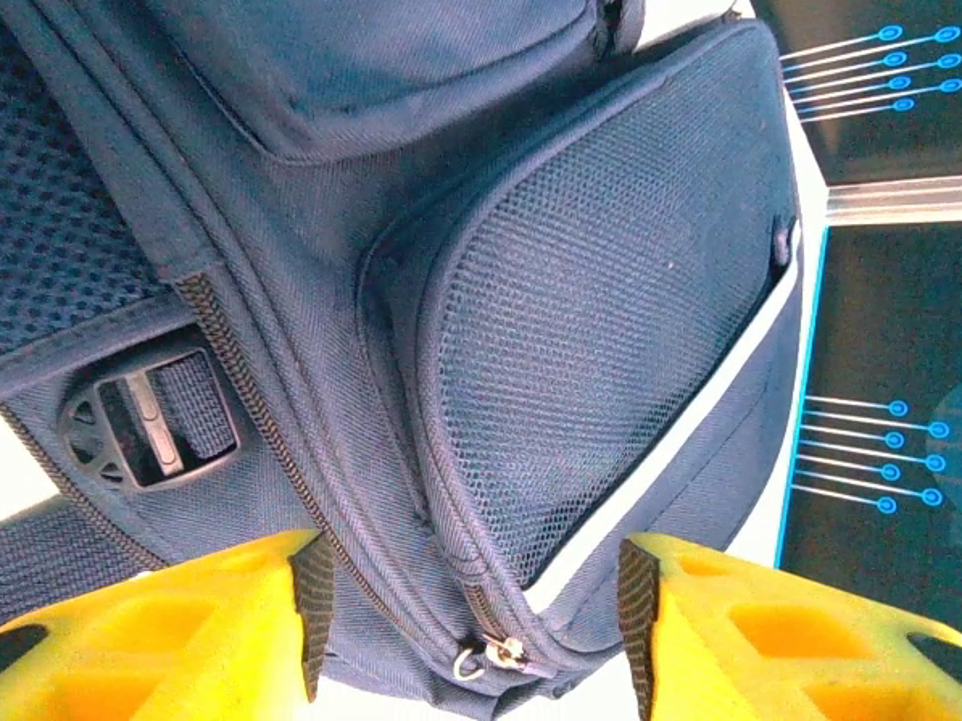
Query: Where should a robot be, right or left of the black buckle seen at <158, 418>, to push it away from the side edge of the picture it's nearest?
Result: Left.
Query: Panning which way, right or left, would carry the strap seen at <39, 558> out of view before it ever reaches the centre?
Result: Right.
